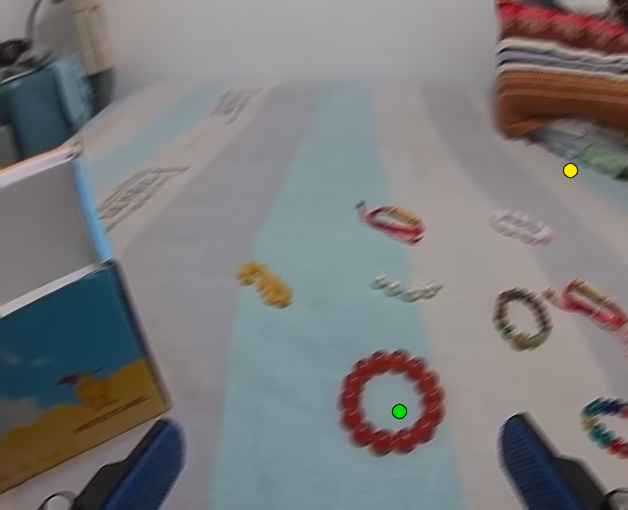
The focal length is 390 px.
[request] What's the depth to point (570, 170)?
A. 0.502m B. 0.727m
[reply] B
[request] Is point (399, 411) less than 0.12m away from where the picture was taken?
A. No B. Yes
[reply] A
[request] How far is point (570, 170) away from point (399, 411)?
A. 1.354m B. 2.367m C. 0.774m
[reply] C
